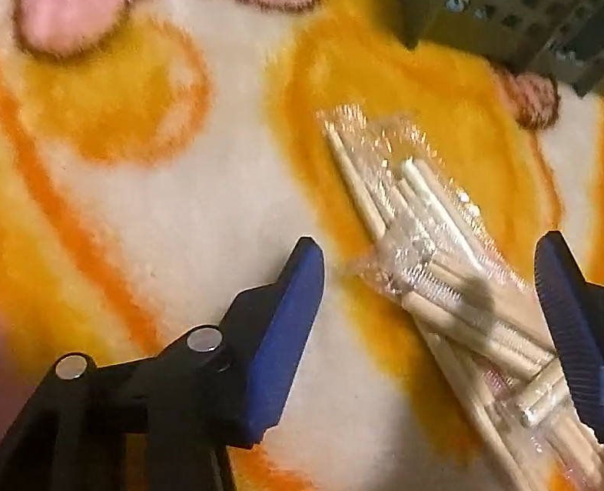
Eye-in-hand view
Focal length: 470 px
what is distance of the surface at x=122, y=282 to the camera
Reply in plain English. Looking through the camera, the surface at x=122, y=282 is about 11.5 centimetres away.
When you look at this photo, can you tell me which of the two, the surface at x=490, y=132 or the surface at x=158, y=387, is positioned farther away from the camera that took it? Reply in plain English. Out of the surface at x=490, y=132 and the surface at x=158, y=387, the one further from the camera is the surface at x=490, y=132.
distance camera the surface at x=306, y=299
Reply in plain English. The surface at x=306, y=299 has a depth from the camera of 11.1 centimetres.
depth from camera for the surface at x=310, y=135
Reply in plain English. From where the picture was taken, the surface at x=310, y=135 is about 14.8 centimetres away.
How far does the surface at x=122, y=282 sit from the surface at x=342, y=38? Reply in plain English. The real-world distance between the surface at x=342, y=38 and the surface at x=122, y=282 is approximately 11.9 centimetres.
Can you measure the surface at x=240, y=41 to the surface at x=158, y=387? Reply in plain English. The distance separating the surface at x=240, y=41 and the surface at x=158, y=387 is roughly 11.9 centimetres.
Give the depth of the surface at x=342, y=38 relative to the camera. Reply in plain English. The camera depth at the surface at x=342, y=38 is 16.8 centimetres.
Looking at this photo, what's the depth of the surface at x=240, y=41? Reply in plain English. Measured from the camera, the surface at x=240, y=41 is 15.2 centimetres away.
